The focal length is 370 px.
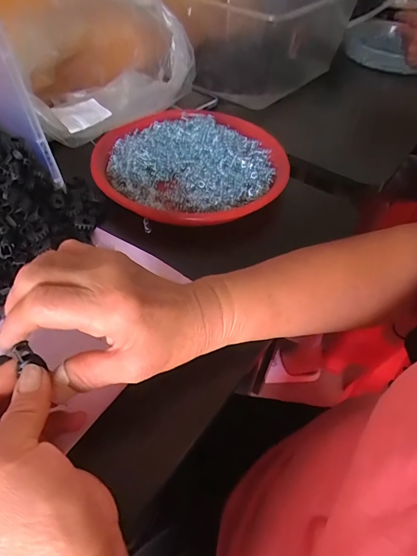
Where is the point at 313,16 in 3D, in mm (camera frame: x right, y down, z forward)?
(161, -400, 562)

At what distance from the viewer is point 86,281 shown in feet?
0.70

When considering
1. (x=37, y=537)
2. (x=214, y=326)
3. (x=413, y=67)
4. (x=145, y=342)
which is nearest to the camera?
(x=37, y=537)

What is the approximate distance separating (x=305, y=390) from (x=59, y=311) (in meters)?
0.99

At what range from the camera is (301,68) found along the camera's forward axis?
26.54 inches

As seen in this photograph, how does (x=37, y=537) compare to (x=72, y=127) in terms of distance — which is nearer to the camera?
(x=37, y=537)

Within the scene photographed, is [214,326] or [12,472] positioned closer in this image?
[12,472]

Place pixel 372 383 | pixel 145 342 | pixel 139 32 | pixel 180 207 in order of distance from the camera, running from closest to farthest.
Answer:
1. pixel 145 342
2. pixel 180 207
3. pixel 139 32
4. pixel 372 383

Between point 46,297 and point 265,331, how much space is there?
0.517 feet

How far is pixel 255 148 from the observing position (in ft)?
1.61

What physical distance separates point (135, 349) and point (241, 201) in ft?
0.87

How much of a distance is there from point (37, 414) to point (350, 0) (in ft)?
2.52

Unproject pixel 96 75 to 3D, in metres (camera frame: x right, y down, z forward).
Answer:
(-0.170, -0.306, 0.557)

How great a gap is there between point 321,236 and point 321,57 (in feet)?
1.27

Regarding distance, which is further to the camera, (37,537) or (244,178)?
(244,178)

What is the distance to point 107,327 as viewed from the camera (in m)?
0.21

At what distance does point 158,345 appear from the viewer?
0.22 m

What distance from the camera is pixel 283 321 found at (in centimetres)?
28.4

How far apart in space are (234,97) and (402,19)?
0.38 m

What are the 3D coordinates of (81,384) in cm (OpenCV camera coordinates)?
(-7.9, 6.6, 22.8)

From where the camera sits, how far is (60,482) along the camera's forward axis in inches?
7.05

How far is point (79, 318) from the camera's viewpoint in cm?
20.5

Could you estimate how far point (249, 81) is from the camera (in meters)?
0.66
